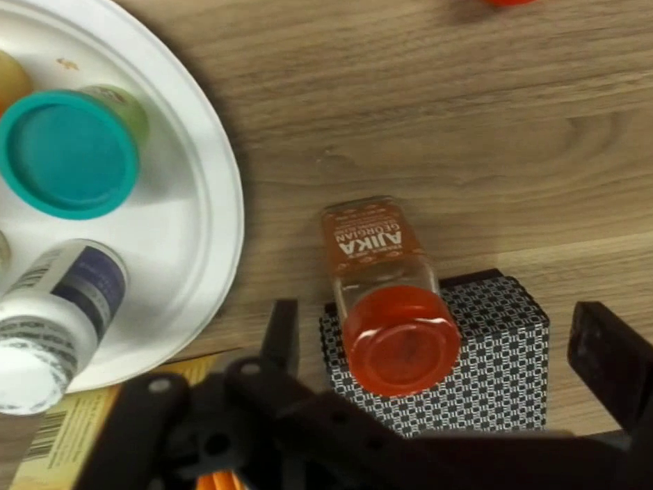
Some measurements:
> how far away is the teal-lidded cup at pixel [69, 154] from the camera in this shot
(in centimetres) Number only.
19.9
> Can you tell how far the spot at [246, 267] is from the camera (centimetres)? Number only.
29.0
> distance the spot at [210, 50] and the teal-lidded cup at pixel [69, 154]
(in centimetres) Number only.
8.1
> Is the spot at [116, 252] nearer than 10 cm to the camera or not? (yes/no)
no
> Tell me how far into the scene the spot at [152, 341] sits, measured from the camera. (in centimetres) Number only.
28.8
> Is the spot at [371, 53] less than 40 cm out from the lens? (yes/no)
yes
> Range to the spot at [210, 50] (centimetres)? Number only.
23.7
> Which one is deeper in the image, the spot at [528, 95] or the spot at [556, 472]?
spot at [528, 95]
